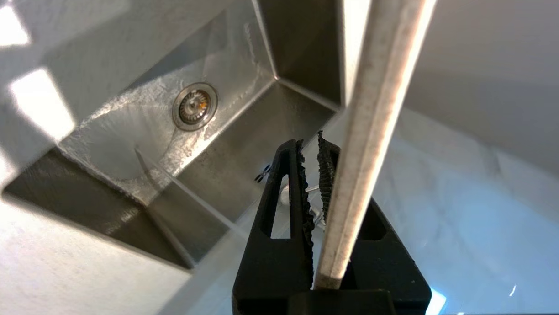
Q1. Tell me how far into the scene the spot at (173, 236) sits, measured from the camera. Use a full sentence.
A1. The camera sees the spot at (173, 236) at a depth of 633 mm.

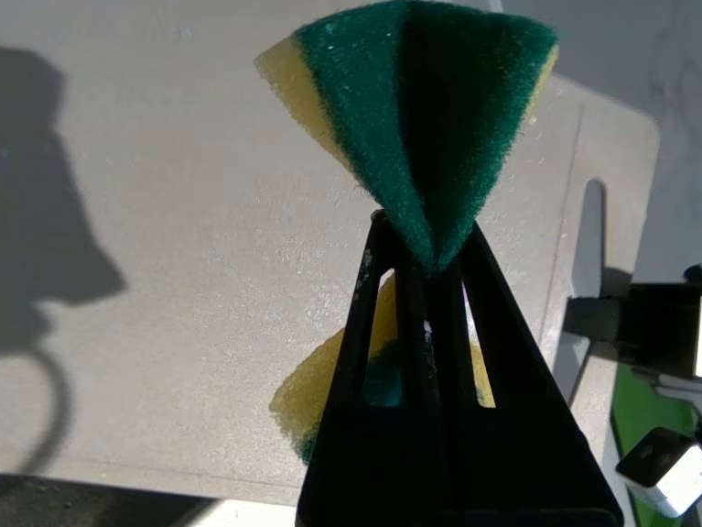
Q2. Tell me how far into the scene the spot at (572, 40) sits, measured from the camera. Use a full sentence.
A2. The camera sees the spot at (572, 40) at a depth of 591 mm.

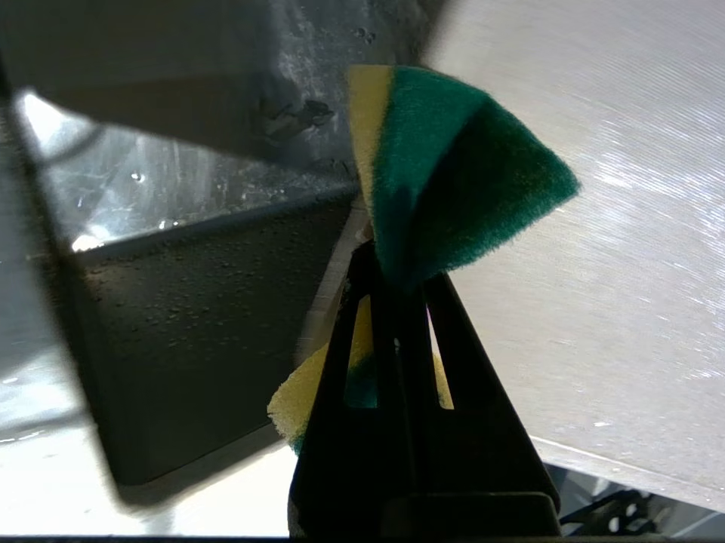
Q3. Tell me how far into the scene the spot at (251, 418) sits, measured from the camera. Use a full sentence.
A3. The camera sees the spot at (251, 418) at a depth of 238 mm.

